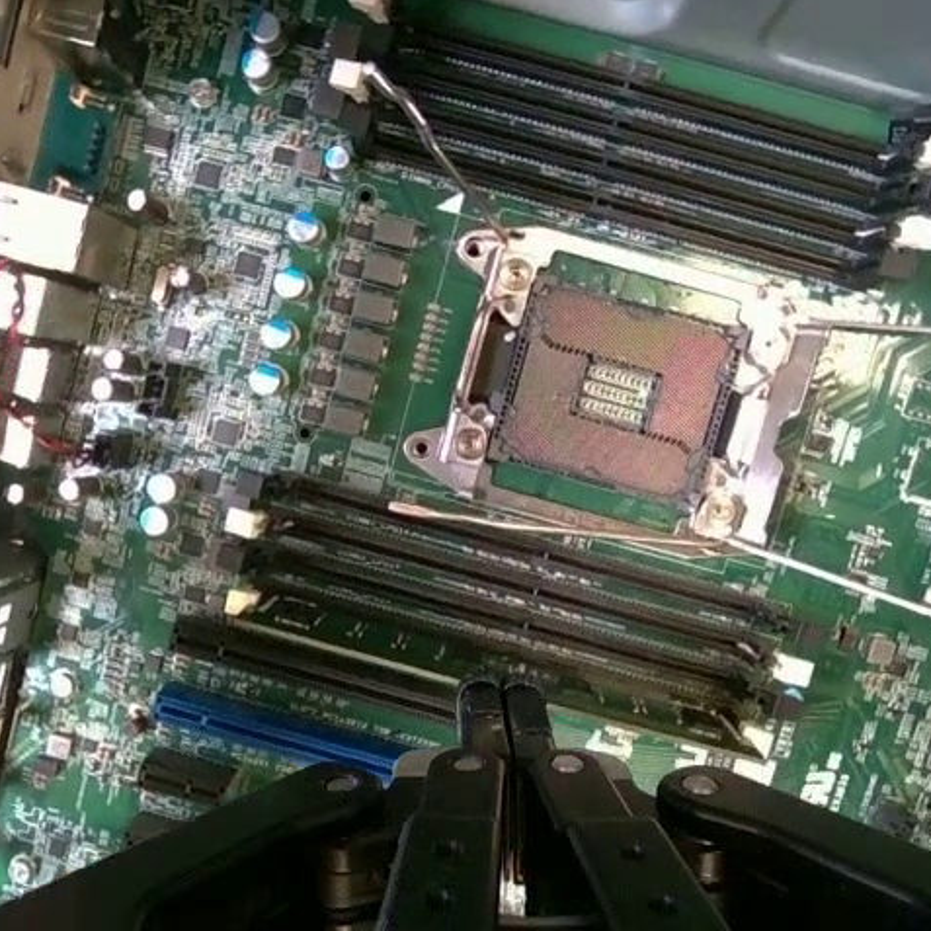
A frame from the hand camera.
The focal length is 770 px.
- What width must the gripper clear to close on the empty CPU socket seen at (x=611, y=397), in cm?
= 5.8
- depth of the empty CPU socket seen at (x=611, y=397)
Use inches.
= 8.2
